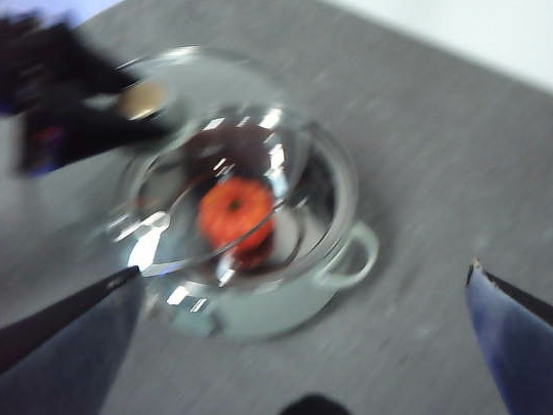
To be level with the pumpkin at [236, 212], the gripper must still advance 32 centimetres.
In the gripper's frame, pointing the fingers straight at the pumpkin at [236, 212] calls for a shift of 7 centimetres left and 12 centimetres down.
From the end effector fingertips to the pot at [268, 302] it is 29 centimetres.
